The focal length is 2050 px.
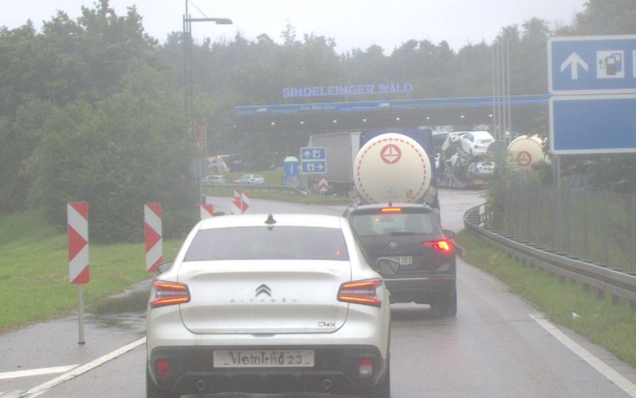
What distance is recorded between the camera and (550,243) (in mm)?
43107

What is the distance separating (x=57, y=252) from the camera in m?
24.9

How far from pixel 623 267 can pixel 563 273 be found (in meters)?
8.85

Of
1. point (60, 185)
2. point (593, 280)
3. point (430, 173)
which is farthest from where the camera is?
point (430, 173)

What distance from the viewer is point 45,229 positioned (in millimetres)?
20342

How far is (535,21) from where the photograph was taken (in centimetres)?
4561

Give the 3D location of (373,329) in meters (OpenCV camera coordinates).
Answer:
(0.37, 0.87, 13.83)

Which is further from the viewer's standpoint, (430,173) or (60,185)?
(430,173)

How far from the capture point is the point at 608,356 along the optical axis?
2140 cm

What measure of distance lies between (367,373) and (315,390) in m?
0.37

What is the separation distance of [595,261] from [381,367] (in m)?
19.7

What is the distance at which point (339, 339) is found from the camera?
13.7 meters

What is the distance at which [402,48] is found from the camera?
54.4 m

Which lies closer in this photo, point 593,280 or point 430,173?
point 593,280

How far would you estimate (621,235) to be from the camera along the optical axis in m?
32.9

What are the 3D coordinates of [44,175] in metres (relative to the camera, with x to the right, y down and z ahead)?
(-2.71, -0.23, 20.35)

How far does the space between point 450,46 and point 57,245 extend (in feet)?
72.3

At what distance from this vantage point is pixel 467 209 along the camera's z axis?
54.5 m

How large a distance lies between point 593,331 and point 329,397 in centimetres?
1334

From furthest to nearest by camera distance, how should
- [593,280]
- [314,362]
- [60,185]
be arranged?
[593,280]
[60,185]
[314,362]

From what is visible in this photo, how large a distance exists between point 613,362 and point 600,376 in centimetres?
156

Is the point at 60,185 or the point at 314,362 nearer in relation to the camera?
the point at 314,362

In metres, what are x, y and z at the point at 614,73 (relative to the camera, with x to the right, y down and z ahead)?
(6.59, -2.77, 45.49)
